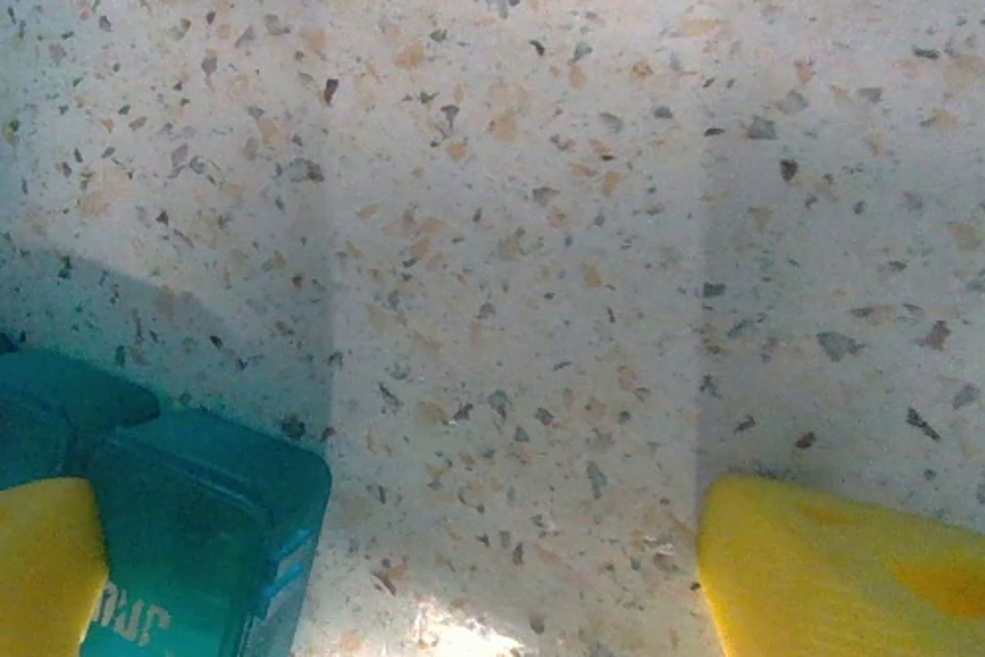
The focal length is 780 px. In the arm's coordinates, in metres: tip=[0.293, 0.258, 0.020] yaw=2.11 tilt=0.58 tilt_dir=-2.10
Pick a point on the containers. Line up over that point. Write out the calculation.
Containers: at (179, 539)
Going straight down, the gripper lands at: (426, 488)
Offset right in the picture ≈ -0.025 m
Offset up in the picture ≈ -0.003 m
Picture right, in the arm's axes = (cos(yaw), sin(yaw)) = (cos(2.11), sin(2.11)) = (-0.513, 0.858)
Picture up, in the arm's axes = (-sin(yaw), cos(yaw)) = (-0.858, -0.513)
Move = offset right × picture right + offset up × picture up = -0.025 × (-0.513, 0.858) + (-0.003) × (-0.858, -0.513) = (0.015, -0.020) m
Target = tip + move = (0.293, 0.258) + (0.015, -0.020) = (0.308, 0.238) m
Distance to move = √(0.015² + (-0.020)²) = 0.025 m
Already lined up (within 0.02 m)? 0.025 ≥ 0.02, so no
